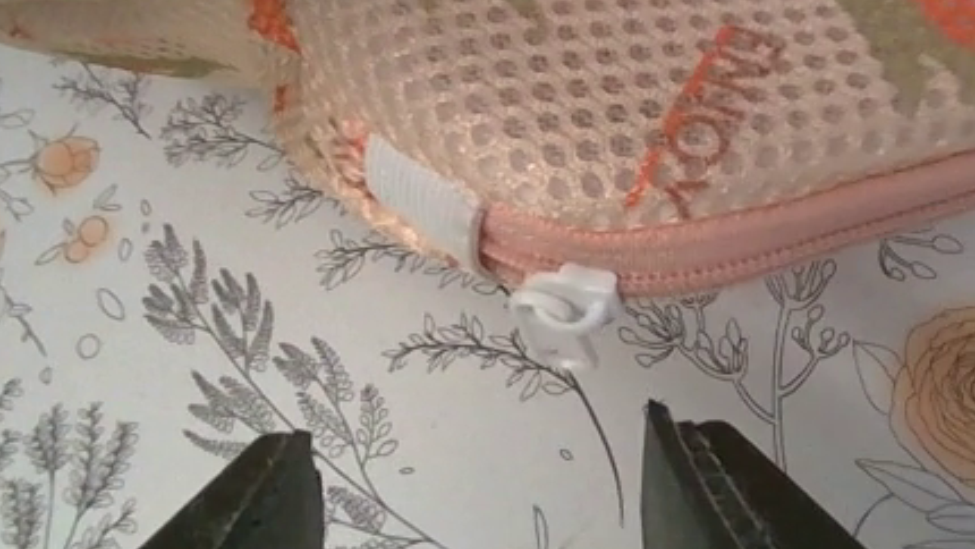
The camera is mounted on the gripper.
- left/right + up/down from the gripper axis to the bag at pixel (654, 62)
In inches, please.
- right 0.6 inches; up 1.5 inches
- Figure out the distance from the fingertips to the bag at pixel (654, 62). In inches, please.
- 1.7 inches
